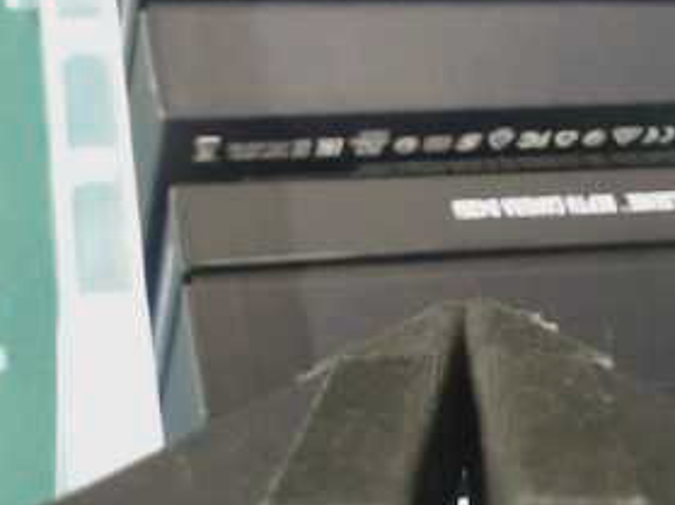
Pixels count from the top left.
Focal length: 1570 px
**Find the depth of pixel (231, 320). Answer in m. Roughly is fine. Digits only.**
0.31

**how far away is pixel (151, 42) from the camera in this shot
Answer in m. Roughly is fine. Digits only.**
0.35

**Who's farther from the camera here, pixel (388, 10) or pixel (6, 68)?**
pixel (6, 68)

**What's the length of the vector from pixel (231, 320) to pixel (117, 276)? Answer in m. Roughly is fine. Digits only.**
0.05

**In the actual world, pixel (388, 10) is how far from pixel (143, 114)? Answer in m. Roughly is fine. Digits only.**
0.06

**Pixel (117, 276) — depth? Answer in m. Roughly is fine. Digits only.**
0.26

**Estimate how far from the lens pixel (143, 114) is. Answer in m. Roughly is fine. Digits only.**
0.35

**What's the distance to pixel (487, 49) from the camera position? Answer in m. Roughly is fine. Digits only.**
0.37

